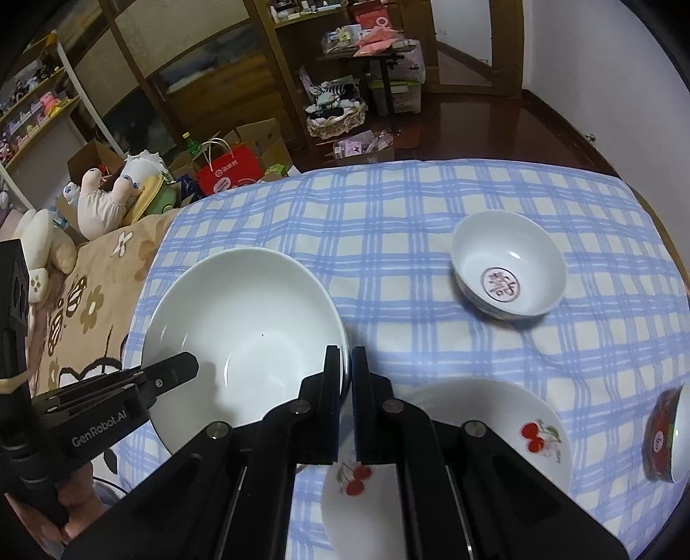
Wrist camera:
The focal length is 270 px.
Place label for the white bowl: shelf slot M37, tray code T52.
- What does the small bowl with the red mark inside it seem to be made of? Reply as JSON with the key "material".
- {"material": "ceramic"}
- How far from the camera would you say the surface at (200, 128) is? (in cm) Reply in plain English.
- The surface at (200, 128) is at a depth of 112.3 cm.
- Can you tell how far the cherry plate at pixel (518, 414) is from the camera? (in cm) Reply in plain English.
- Seen from the camera, the cherry plate at pixel (518, 414) lies at a depth of 15.0 cm.
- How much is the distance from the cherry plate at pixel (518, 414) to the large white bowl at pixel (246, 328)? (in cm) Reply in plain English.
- The distance separating the cherry plate at pixel (518, 414) and the large white bowl at pixel (246, 328) is roughly 21.1 cm.
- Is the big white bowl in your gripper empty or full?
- Empty
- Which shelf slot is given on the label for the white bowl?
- The label gives shelf slot M37.
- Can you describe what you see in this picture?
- A black gripper holds a big white bowl over a table with a blue and white checked cloth, with other bowls and a cherry-patterned plate on it and a cluttered room behind.
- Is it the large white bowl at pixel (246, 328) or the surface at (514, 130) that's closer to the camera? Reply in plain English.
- Looking at the large white bowl at pixel (246, 328) and the surface at (514, 130), the camera sits closer to the large white bowl at pixel (246, 328).
